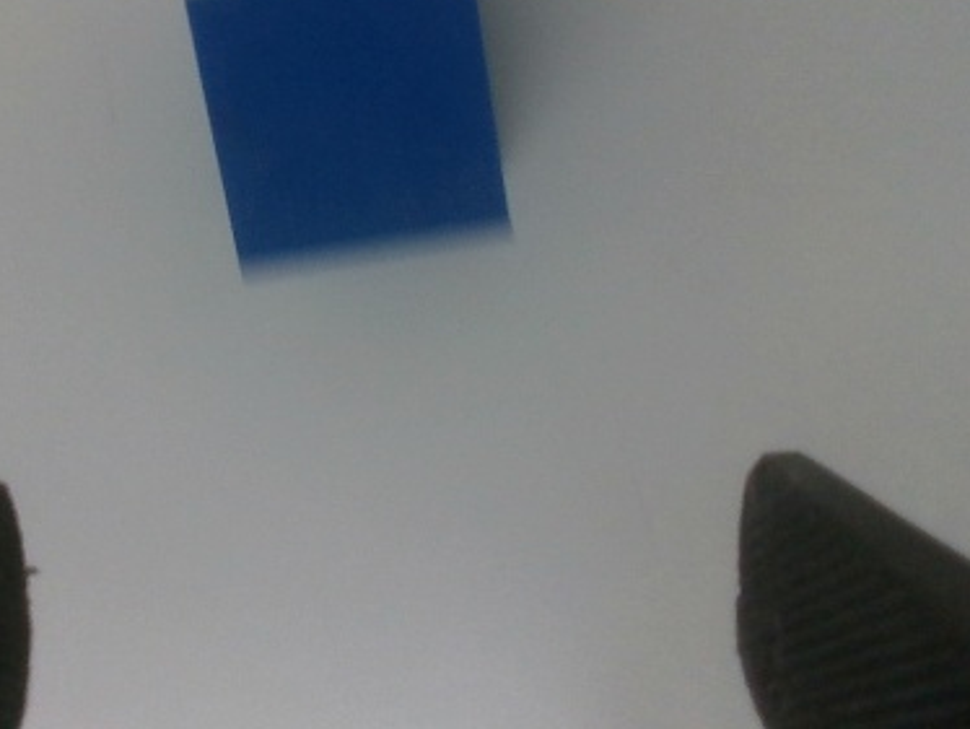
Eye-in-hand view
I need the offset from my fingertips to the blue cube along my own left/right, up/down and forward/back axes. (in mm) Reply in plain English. About 7 mm left, 32 mm up and 97 mm forward.
